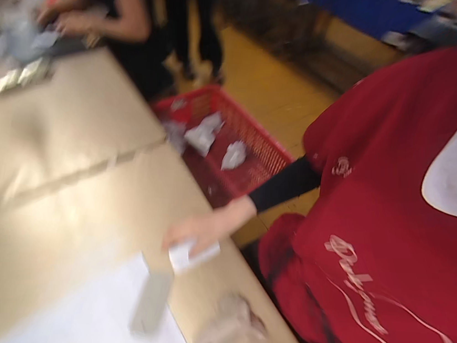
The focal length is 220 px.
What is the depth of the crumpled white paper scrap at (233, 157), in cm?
101.5
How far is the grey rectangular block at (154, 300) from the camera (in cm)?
40.4
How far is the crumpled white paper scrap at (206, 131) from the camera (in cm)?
109.6
